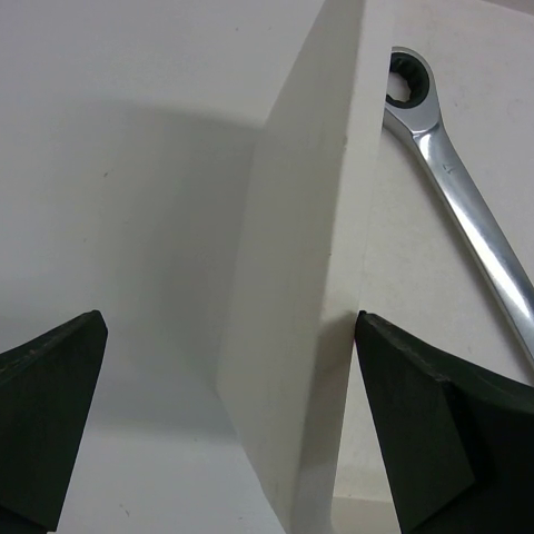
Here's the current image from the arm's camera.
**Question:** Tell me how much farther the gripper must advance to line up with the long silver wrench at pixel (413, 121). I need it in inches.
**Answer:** The approach-axis offset between the TCP and the long silver wrench at pixel (413, 121) is 3.6 inches.

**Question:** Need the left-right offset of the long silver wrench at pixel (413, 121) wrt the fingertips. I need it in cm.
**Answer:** Measured left/right from the fingertips, the long silver wrench at pixel (413, 121) sits 8.1 centimetres to the right.

